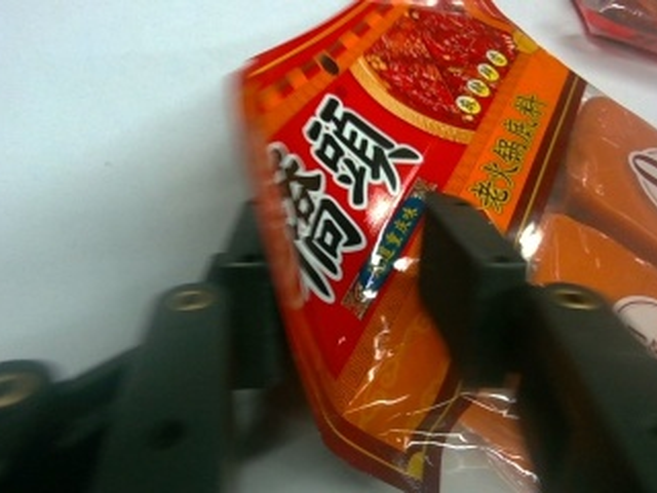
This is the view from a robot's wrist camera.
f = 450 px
How far away does point (253,163) sit from the point where this was shot? roughly 11.9 centimeters
Is point (105,235) more remote from the camera than point (586,52)? (yes/no) no
How long would a straight line from point (105,31) to point (253,163) be? roughly 6.1 centimeters
